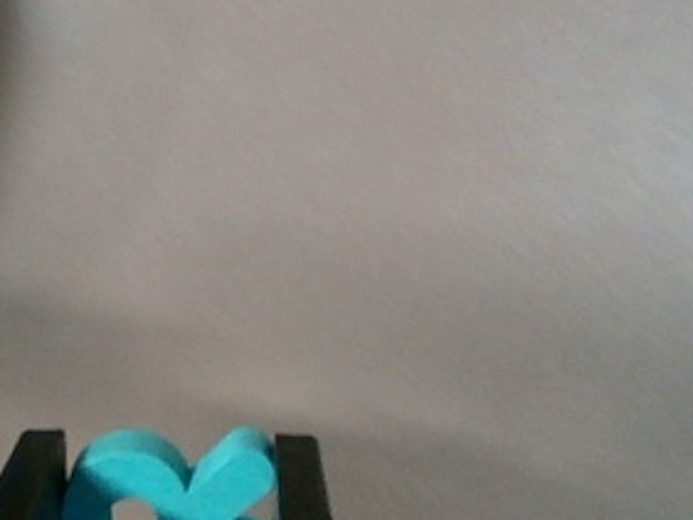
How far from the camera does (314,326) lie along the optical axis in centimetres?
22.3

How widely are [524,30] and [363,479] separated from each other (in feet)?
0.357

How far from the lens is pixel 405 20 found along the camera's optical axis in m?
0.212

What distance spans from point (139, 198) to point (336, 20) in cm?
6.0

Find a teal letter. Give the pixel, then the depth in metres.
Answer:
(164, 518), 0.150 metres

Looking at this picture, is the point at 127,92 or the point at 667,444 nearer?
the point at 127,92

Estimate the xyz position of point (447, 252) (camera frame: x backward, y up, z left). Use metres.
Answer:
(-0.222, 0.002, -0.022)

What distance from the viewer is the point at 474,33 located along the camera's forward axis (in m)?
0.214

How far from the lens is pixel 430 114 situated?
0.216m

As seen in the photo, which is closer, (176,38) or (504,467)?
(176,38)

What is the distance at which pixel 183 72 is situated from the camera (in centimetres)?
21.1

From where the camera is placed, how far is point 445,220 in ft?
0.724

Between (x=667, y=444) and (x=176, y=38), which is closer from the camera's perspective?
(x=176, y=38)

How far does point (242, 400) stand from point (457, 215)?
0.065m

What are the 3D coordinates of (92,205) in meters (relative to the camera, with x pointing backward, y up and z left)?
(-0.214, 0.012, 0.058)

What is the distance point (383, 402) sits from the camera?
0.745 feet

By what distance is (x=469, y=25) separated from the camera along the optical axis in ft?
0.700

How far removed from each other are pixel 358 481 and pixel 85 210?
8.9 cm
